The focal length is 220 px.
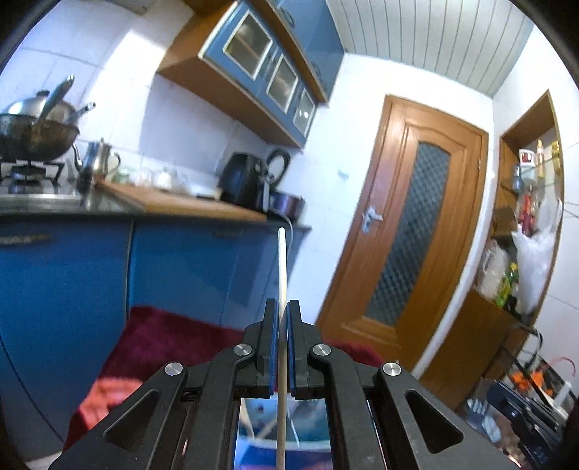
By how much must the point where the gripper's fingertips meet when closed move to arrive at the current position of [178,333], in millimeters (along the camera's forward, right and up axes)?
(242, -204, -131)

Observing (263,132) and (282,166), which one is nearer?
(263,132)

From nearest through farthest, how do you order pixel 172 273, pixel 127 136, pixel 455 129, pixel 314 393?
pixel 314 393 < pixel 172 273 < pixel 127 136 < pixel 455 129

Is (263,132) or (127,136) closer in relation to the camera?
(127,136)

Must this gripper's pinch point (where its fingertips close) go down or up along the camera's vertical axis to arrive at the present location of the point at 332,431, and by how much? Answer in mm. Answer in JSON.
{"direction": "down", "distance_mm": 21}

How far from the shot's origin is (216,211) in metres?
0.66

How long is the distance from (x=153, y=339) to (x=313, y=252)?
4.328ft

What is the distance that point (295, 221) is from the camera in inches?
57.59

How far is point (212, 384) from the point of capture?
6.2 cm

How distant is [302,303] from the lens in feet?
5.28

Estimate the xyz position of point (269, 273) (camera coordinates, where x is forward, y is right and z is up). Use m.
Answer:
(1.231, -0.086, -0.142)

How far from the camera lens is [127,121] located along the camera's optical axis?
0.64 metres

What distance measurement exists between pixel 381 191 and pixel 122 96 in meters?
1.52

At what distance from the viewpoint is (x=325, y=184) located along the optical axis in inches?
59.18

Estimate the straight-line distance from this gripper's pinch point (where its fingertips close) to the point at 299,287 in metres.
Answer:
1.51

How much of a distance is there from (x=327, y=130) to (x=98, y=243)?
1574mm

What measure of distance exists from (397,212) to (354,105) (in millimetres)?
864

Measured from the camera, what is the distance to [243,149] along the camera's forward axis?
1383 mm

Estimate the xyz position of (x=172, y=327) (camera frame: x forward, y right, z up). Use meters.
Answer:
(0.383, -0.221, -0.158)

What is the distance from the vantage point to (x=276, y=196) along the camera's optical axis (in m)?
1.37

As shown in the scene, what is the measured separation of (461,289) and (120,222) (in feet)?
5.79

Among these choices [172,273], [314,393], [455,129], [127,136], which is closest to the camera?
[314,393]

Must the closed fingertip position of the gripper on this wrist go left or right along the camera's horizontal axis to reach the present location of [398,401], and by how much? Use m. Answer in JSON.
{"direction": "right", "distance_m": 0.034}

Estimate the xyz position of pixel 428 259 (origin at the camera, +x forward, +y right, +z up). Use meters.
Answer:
(1.261, 0.955, -0.082)

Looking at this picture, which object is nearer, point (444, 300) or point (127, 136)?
point (127, 136)

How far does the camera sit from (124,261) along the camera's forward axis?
0.42 metres

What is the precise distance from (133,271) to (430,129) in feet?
5.90
